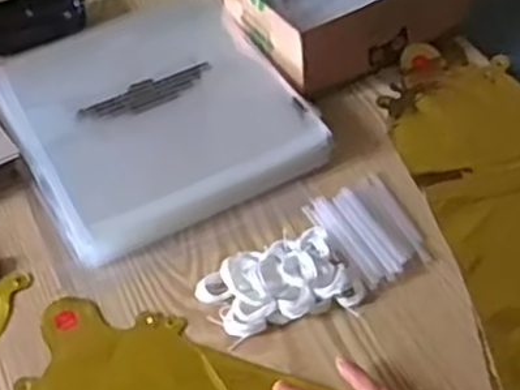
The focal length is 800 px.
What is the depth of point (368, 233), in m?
0.58
